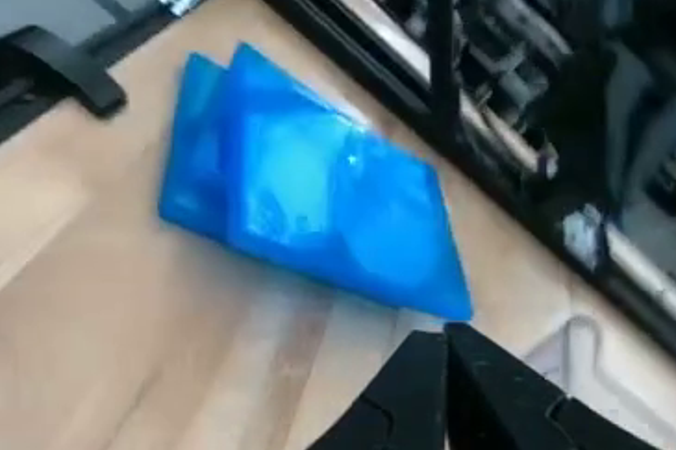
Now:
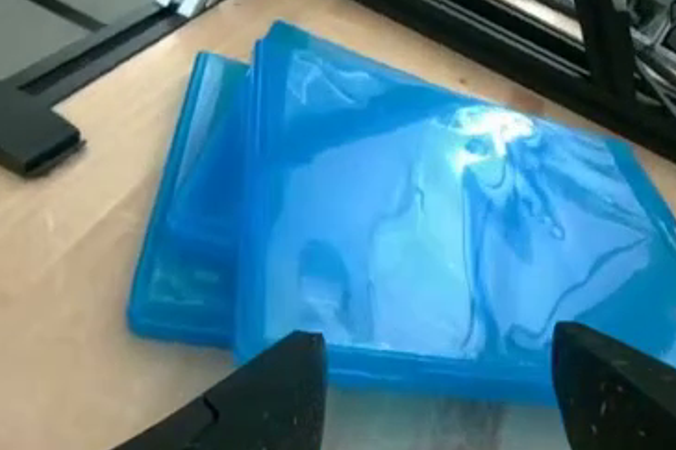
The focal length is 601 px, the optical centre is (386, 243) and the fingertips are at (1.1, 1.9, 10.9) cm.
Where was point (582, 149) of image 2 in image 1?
[409, 169]
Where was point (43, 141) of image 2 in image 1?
[109, 93]
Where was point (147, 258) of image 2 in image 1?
[169, 177]
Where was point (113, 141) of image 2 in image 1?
[142, 100]
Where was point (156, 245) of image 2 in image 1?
[174, 170]
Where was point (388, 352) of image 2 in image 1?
[294, 248]
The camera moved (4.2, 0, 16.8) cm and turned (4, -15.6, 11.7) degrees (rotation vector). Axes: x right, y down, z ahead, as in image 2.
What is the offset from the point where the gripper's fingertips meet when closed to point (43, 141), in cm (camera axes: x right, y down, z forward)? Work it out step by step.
Same point in image 1: (109, 93)
Lens distortion: small
Corrected for the turn = (109, 93) rotated by (-4, 15.6, -11.7) degrees = (273, 185)
Parallax in x = 273 − 43 = 230 px
Pixels from centre = 273 − 386 = -113 px
Depth = (focal length × move right − pixels from centre × move ahead) / parallax = (601 × 4.2 − (-113) × 16.8) / 230 = (2524.2 − (-1898.4)) / 230 = 4422.6 / 230 = 19.2 cm
Right of the camera = (x − centre x) × depth / focal length = (43 − 386) × 19.2 / 601 = -11.0 cm
Down from the camera = (y − centre y) × depth / focal length = (141 − 243) × 19.2 / 601 = -3.3 cm
Offset = (right, down, depth) − fingertips = (-11.0, -3.3, 19.2) − (1.1, 1.9, 10.9) = (-12.1, -5.2, 8.3) cm
Between the fingers? no
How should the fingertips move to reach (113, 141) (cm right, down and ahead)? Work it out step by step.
Same point in image 1: (142, 100)
Lens distortion: small
Corrected for the turn = (142, 100) rotated by (-4, 15.6, -11.7) degrees = (301, 184)
Parallax in x = 301 − 113 = 188 px
Pixels from centre = 301 − 386 = -85 px
Depth = (focal length × move right − pixels from centre × move ahead) / parallax = (601 × 4.2 − (-85) × 16.8) / 188 = (2524.2 − (-1428)) / 188 = 3952.2 / 188 = 21.0 cm
Right of the camera = (x − centre x) × depth / focal length = (113 − 386) × 21.0 / 601 = -9.5 cm
Down from the camera = (y − centre y) × depth / focal length = (141 − 243) × 21.0 / 601 = -3.6 cm
Offset = (right, down, depth) − fingertips = (-9.5, -3.6, 21.0) − (1.1, 1.9, 10.9) = (-10.6, -5.5, 10.1) cm
Between the fingers? no
